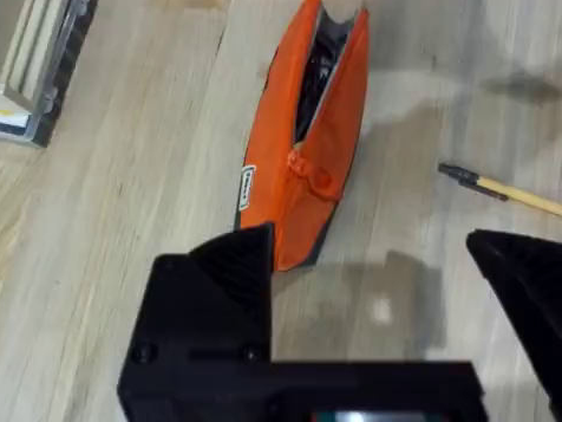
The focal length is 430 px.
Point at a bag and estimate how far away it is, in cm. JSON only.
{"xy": [314, 138], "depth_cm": 31.2}
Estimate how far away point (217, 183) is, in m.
0.407
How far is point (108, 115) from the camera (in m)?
0.427
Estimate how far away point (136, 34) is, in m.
0.443
